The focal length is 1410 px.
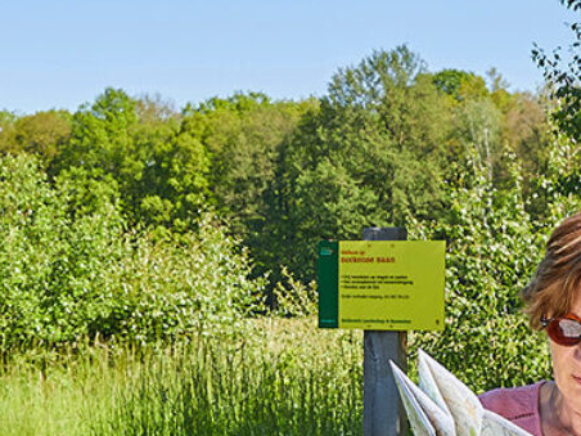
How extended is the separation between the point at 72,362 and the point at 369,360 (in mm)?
5702

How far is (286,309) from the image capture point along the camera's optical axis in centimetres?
1273

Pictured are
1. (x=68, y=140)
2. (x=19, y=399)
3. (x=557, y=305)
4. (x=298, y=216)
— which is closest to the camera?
(x=557, y=305)

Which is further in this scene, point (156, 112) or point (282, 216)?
point (156, 112)

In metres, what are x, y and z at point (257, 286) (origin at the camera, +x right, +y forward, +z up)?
(-0.29, 12.58, -0.61)

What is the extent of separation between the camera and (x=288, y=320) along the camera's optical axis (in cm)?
1209

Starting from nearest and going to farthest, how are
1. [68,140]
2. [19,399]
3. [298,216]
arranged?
[19,399], [298,216], [68,140]

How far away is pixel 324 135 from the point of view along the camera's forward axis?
4476 centimetres

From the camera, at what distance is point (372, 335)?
216 inches

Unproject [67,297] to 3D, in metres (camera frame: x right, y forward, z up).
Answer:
(-1.83, 11.52, -0.65)

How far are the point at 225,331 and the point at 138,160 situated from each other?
137ft

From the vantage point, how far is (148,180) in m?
52.7

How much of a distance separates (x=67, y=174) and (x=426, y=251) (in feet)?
34.5

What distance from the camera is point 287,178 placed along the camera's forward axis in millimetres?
45173

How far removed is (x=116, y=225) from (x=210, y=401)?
474 cm

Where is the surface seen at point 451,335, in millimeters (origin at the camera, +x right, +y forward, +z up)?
(1019, 8890, -740)

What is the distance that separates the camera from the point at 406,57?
4768cm

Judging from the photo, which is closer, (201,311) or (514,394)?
(514,394)

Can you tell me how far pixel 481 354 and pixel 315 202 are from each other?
1334 inches

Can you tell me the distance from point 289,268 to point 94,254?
28.4m

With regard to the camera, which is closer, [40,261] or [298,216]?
[40,261]

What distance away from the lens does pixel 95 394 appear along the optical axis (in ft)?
30.9

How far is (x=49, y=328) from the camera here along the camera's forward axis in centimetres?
1137
